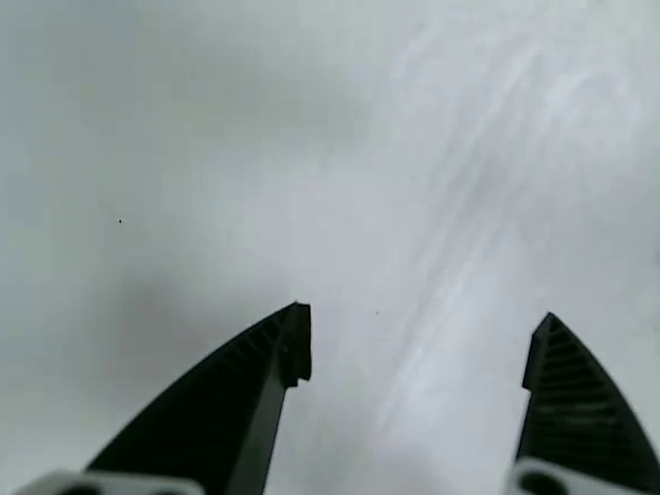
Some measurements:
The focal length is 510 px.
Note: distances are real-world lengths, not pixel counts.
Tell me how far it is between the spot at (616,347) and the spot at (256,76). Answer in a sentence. It comes to 17.0 centimetres.
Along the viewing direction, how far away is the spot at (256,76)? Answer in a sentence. It's about 19.5 centimetres away.
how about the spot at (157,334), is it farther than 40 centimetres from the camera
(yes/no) no
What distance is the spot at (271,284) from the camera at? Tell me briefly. Depth: 20.7 centimetres.
